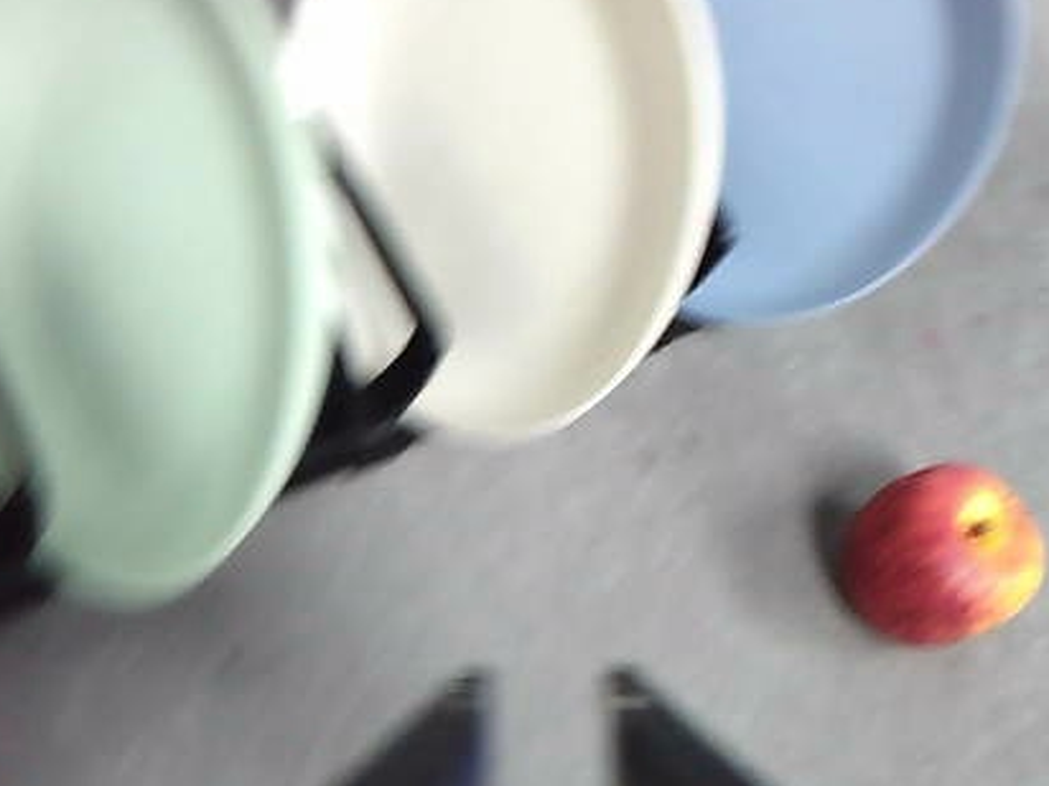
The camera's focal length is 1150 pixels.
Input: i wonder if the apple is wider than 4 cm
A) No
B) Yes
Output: B)
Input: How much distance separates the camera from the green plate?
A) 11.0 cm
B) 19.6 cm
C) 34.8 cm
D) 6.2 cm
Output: C)
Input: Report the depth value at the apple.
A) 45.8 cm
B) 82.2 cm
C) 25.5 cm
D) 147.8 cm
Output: A)
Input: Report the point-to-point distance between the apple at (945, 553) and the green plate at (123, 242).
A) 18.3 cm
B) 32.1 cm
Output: B)
